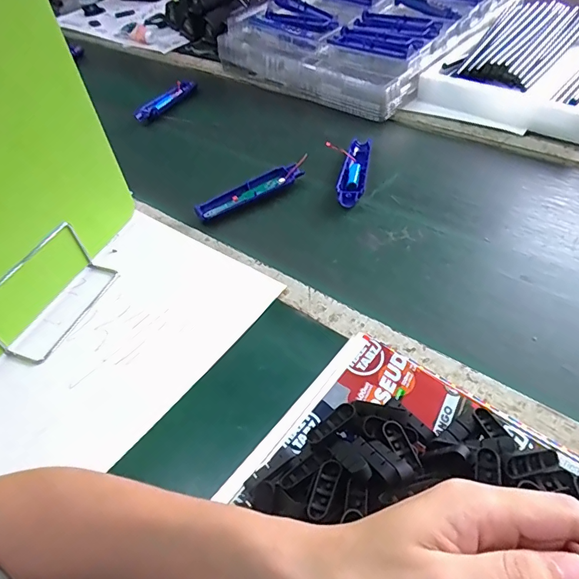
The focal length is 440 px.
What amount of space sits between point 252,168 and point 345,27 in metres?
0.374

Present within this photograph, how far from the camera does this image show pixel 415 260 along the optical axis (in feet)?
1.803

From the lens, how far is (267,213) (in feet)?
2.082

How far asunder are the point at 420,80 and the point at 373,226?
0.369m

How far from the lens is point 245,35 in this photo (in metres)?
0.960

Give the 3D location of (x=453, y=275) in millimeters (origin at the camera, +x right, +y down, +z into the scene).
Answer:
(195, -16, 524)

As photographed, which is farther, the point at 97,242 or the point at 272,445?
the point at 97,242

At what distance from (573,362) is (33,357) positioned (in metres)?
0.577

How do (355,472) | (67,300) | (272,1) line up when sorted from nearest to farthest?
(355,472), (67,300), (272,1)

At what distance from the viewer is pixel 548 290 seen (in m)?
0.493

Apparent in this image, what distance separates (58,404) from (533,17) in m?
1.070

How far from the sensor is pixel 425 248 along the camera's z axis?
0.561 m

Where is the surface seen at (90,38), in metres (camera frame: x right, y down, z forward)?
(-0.582, -0.735, 1.289)

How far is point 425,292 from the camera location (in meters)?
0.522

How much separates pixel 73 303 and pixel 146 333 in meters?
0.119

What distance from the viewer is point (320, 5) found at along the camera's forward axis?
43.37 inches

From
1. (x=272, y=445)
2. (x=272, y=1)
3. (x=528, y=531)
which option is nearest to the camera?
(x=528, y=531)

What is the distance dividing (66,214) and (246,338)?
0.841 feet

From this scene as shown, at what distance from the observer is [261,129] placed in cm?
84.8

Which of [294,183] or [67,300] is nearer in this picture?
[67,300]

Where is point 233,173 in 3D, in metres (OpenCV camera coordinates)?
(-0.105, -0.216, 0.819)

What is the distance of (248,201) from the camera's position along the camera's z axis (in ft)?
2.137

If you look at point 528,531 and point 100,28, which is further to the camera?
point 100,28
